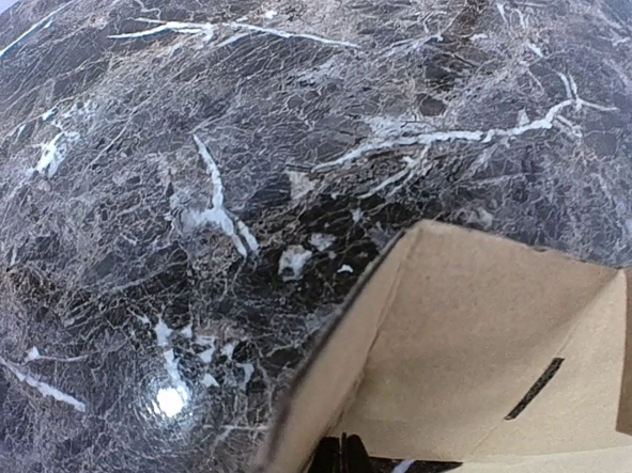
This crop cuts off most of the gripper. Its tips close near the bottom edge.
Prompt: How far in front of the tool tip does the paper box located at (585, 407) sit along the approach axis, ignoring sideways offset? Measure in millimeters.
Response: Estimated 43 mm.

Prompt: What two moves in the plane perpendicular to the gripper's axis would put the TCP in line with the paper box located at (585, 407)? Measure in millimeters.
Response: The gripper should go 130 mm right and 46 mm down.

